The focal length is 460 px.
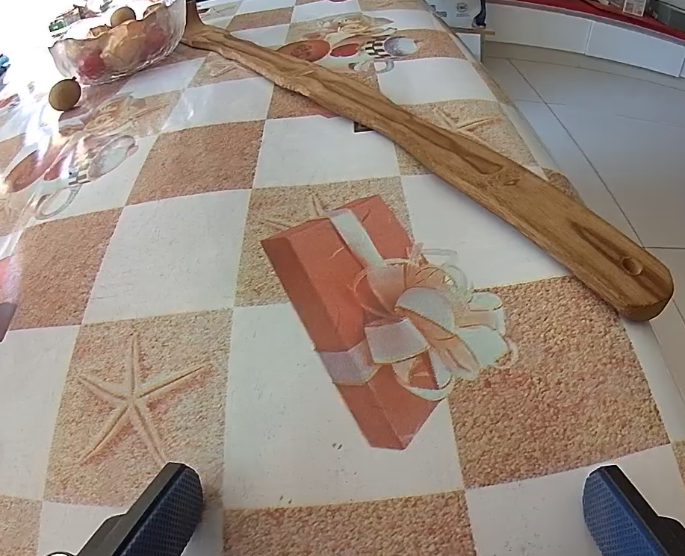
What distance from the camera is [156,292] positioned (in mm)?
158

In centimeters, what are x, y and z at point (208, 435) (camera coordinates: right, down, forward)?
(-3.8, 4.3, 12.1)

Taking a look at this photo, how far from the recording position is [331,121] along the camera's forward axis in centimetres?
23.2

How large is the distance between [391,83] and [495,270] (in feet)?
0.505

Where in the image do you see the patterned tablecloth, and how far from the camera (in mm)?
(312,185), 194 mm

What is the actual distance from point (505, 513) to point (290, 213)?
13.3 centimetres

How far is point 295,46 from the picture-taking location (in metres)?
0.323

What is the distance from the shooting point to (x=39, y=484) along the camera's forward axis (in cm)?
11.0

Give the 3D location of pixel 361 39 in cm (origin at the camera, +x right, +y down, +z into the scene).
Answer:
(1.0, -18.0, 31.5)

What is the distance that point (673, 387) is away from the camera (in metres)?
0.114

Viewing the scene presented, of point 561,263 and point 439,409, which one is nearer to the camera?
point 439,409

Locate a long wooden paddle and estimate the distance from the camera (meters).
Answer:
(432, 133), 0.198 meters

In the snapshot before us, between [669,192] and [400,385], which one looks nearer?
[400,385]

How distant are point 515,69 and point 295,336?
1808 mm

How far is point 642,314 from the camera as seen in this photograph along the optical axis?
0.414 ft

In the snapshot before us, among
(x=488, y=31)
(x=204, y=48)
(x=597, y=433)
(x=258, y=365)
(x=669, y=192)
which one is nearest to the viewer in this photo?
(x=597, y=433)

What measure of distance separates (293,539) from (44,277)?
152 millimetres

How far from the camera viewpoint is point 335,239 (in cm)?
17.0

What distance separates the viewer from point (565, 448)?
107 mm
